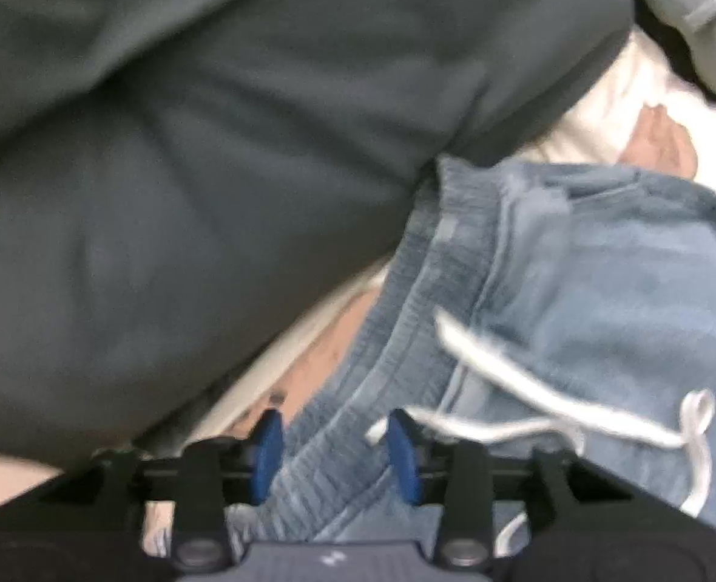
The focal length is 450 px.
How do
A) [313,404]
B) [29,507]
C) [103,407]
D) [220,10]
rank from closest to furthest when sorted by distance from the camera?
1. [29,507]
2. [220,10]
3. [103,407]
4. [313,404]

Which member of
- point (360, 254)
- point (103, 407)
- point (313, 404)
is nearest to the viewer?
point (103, 407)

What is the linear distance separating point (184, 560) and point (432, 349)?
17.4 centimetres

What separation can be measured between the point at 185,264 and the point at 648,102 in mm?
396

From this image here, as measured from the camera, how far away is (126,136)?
171 mm

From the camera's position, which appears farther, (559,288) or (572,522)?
(559,288)

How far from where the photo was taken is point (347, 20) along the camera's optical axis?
0.20 meters

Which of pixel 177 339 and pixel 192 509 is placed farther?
pixel 177 339

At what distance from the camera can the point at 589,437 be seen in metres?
0.19

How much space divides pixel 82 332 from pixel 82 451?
79mm

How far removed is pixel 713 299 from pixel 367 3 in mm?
256

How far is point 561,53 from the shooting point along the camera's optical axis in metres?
0.28

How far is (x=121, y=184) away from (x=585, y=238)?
240 mm

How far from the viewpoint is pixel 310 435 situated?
0.22 m

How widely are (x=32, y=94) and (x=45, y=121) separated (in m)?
0.02

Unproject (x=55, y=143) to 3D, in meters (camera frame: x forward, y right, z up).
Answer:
(0.150, -0.127, 0.064)

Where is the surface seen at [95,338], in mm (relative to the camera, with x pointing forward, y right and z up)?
(178, -119, -21)

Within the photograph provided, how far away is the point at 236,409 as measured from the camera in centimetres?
26.1

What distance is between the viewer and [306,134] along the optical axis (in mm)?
212

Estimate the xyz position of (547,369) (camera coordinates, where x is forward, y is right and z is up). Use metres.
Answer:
(0.208, 0.095, -0.038)

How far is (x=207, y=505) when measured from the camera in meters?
0.07

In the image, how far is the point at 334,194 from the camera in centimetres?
23.6

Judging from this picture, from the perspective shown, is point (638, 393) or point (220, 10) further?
point (638, 393)
